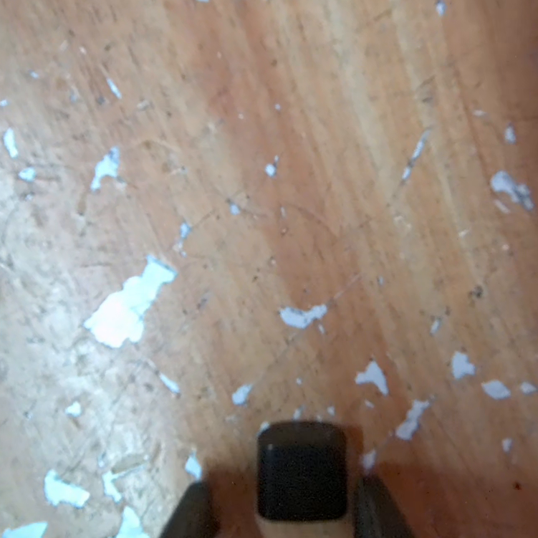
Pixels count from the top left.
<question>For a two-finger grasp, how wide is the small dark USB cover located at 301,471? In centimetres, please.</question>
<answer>1.8 centimetres</answer>
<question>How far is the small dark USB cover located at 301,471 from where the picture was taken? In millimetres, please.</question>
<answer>93 millimetres</answer>
